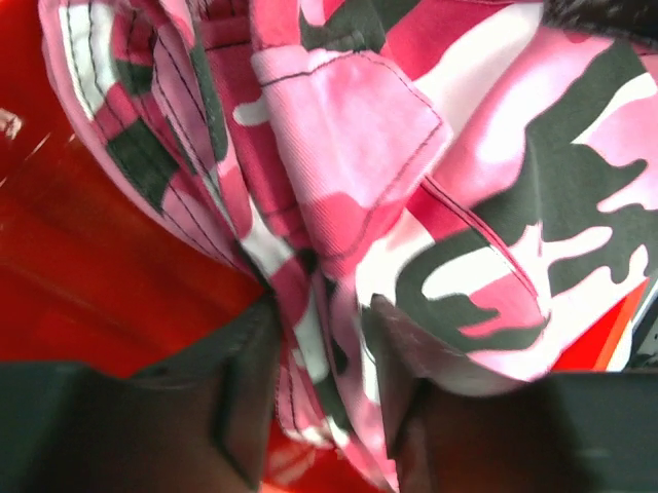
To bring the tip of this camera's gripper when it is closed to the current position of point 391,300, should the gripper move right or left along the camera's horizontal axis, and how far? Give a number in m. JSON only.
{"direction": "right", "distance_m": 0.024}

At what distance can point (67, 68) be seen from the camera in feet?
0.350

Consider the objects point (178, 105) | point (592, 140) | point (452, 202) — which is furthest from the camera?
point (592, 140)

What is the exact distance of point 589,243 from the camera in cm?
18.7

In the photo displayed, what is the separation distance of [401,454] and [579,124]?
0.155 meters

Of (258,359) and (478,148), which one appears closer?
(258,359)

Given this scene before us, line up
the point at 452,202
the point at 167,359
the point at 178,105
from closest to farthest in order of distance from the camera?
the point at 167,359
the point at 178,105
the point at 452,202

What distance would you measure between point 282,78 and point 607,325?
0.210 metres

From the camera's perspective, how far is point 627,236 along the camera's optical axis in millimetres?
193

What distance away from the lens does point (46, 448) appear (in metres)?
0.030

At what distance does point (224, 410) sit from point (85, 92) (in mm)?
96

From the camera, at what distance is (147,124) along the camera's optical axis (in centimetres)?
11.3

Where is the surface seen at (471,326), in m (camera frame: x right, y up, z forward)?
(0.056, -0.030, 0.158)

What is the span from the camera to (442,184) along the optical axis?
14.8 cm

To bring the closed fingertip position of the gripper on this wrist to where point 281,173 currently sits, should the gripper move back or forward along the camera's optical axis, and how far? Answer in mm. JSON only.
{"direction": "back", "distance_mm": 37}

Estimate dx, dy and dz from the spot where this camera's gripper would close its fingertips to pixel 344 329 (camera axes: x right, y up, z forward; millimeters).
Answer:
(6, -4, -30)

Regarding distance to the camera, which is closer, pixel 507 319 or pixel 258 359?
pixel 258 359

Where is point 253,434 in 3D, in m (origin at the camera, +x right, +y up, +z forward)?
(-0.017, -0.042, 0.089)

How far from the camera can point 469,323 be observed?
0.518 ft

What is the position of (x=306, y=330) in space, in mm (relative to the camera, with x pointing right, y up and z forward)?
(-7, -24, 122)

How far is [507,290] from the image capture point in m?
0.160

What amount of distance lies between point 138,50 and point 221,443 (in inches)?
4.18

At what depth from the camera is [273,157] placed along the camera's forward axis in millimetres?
112

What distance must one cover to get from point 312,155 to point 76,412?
85 millimetres

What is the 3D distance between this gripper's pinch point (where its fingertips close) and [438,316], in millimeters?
44

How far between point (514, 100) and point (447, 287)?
0.077 metres

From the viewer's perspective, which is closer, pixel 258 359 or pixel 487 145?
pixel 258 359
